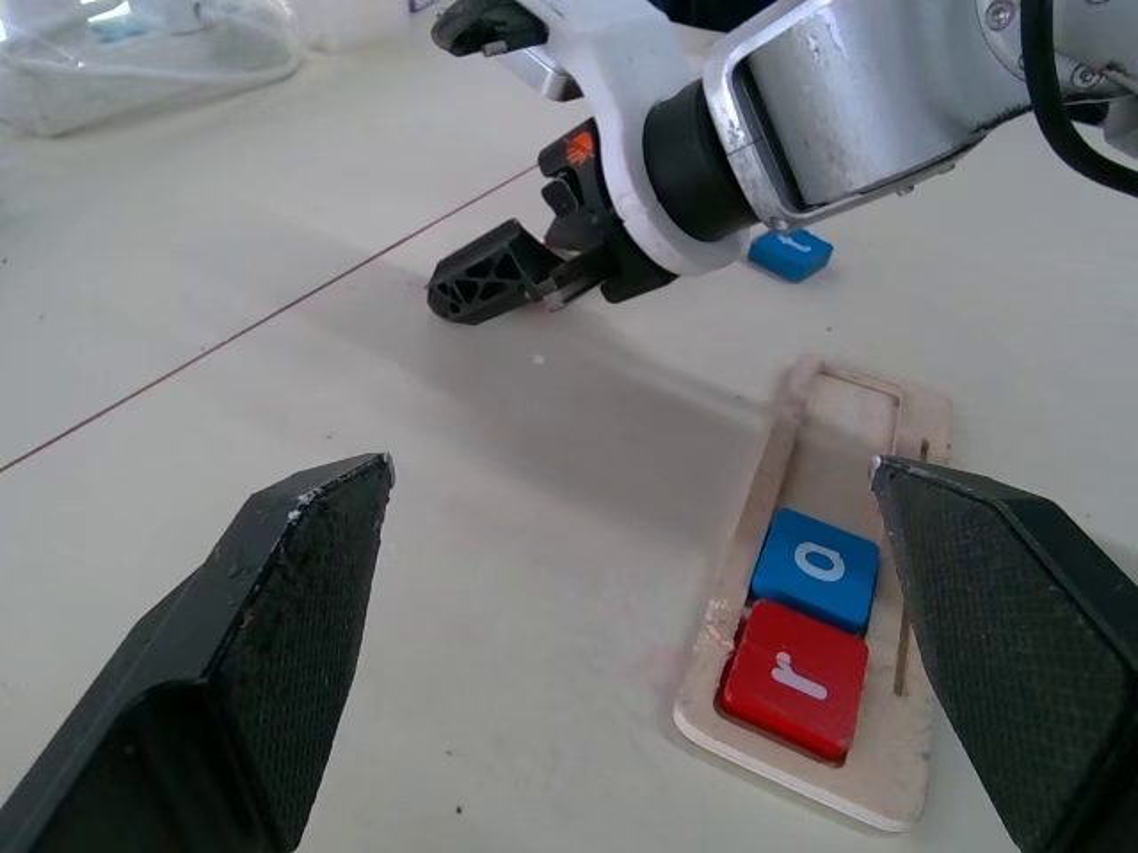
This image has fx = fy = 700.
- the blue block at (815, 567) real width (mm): 31
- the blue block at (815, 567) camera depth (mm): 195
